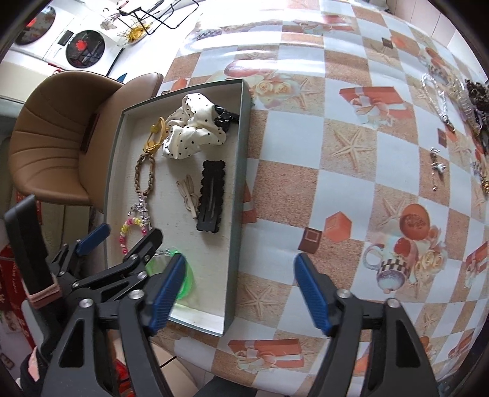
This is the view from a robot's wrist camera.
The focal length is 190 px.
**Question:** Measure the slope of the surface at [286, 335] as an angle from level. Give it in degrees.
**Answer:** 0

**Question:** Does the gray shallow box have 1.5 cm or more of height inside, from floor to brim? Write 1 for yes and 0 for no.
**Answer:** 1

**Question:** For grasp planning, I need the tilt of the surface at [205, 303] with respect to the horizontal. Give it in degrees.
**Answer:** 2

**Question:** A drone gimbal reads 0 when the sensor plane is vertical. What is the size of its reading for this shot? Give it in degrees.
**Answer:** 73

